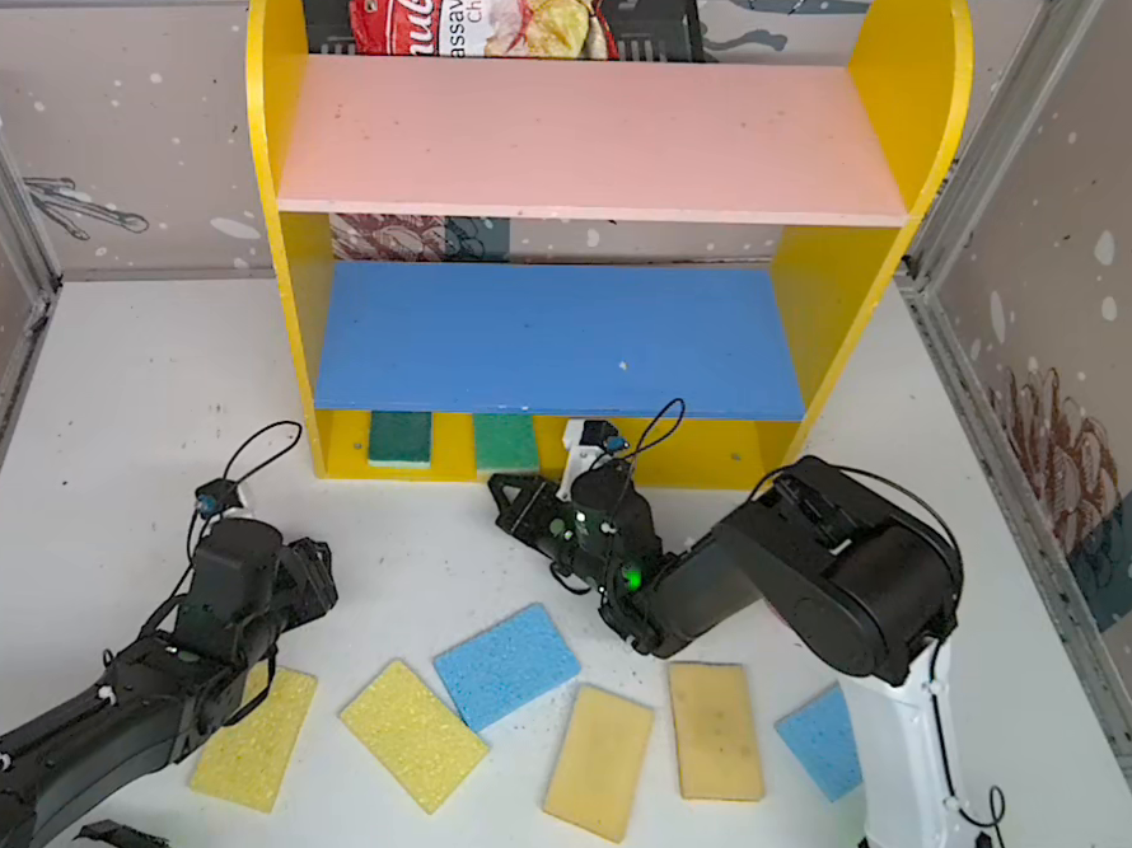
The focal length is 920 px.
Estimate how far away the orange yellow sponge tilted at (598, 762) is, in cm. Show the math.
Endpoints: (582, 828), (615, 696)
Physical span ≈ 11.6 cm
Span in the image = sqrt((615 - 582)^2 + (828 - 696)^2) = 136 px
Distance from the camera = focal length * physical span / span in the image = 920 * 11.6 / 136 = 78.5 cm
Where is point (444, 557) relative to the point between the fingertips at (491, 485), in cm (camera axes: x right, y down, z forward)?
-5.1, 7.1, -3.4
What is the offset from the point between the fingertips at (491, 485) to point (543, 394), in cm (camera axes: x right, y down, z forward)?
4.7, -10.2, -8.7
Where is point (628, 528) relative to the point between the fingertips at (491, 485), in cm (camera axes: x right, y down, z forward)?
10.5, 0.6, -21.2
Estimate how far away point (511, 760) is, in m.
0.84
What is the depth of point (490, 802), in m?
0.81
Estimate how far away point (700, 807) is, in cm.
81.2
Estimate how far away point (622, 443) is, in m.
0.93
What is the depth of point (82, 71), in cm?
104.8
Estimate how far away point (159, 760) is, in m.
0.60
